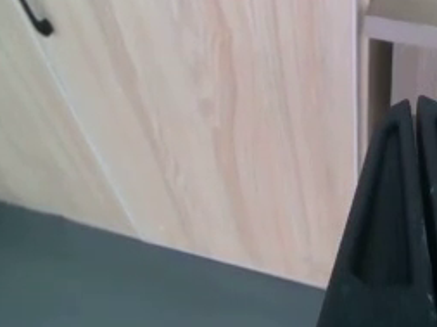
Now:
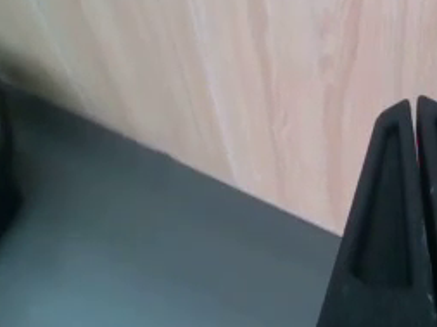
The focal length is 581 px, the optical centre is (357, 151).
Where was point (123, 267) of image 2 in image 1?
out of view
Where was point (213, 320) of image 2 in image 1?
out of view
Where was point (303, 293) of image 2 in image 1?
out of view
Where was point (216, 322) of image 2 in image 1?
out of view
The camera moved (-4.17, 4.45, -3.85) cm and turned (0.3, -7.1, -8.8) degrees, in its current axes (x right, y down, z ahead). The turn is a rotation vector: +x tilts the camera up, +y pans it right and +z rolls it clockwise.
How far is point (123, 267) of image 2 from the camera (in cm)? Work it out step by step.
In image 1: out of view, so can't triangulate
Depth ≈ 110.5 cm
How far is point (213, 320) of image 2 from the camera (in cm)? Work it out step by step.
In image 1: out of view, so can't triangulate
Depth ≈ 104.8 cm
